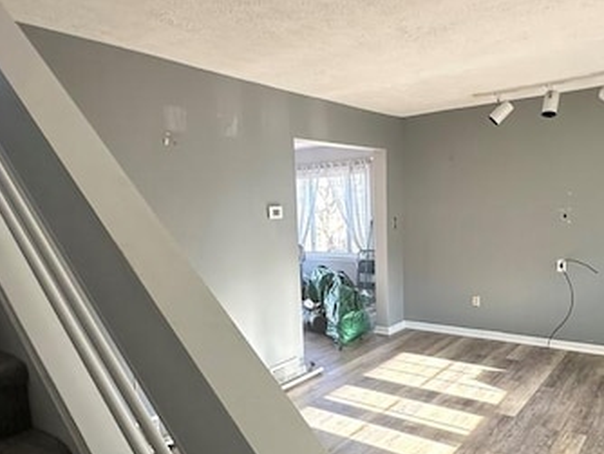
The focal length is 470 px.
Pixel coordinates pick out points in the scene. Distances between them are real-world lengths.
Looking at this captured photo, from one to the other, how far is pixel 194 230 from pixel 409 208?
288cm

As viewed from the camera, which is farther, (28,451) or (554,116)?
(554,116)

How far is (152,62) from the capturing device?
309 cm

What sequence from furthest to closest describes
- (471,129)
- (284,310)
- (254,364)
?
(471,129), (284,310), (254,364)

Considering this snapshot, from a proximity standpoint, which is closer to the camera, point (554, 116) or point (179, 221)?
point (179, 221)

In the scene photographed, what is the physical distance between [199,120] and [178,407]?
9.35 feet

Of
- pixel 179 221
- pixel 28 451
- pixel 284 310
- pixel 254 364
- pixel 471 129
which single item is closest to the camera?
pixel 254 364

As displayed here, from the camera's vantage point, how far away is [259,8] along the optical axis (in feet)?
7.79

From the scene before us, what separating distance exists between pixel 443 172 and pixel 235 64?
271 centimetres

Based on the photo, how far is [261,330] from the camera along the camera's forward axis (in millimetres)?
3749

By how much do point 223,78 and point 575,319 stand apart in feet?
12.3

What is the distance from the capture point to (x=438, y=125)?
16.7ft

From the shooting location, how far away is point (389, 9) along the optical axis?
7.79 ft

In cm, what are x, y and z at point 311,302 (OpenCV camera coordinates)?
(14, 93, 555)

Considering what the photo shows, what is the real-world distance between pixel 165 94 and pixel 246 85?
0.73 m

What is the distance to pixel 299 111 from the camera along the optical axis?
4.14 meters

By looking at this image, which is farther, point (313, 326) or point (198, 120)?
point (313, 326)

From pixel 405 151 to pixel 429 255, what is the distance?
1.20 meters

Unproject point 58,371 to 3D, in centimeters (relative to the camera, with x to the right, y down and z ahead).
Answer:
(-66, 40, 130)

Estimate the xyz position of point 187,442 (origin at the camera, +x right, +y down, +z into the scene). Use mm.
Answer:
(-173, 331, 700)

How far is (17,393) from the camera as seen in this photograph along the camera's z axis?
1311 mm

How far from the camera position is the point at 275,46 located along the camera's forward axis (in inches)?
114

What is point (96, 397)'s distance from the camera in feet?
4.21
